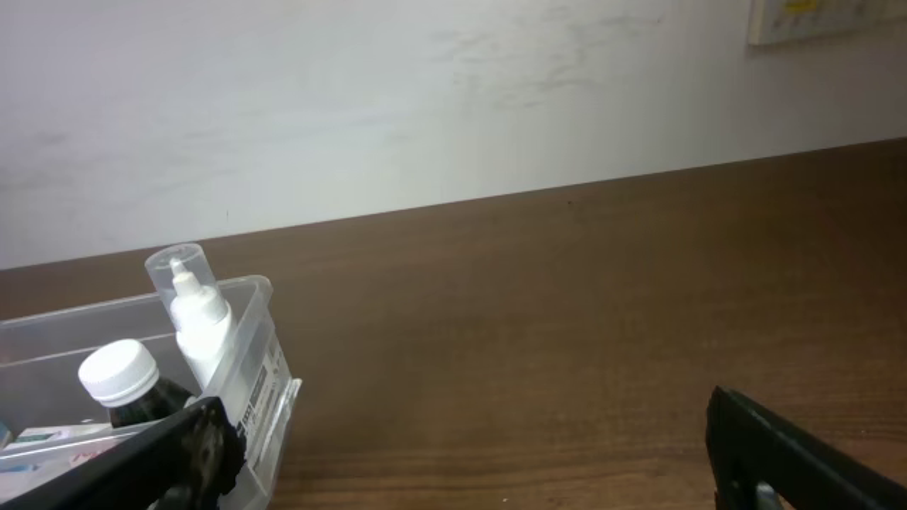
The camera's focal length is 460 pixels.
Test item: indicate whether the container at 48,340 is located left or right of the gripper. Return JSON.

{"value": "left"}

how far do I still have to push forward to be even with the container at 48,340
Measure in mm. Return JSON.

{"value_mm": 197}

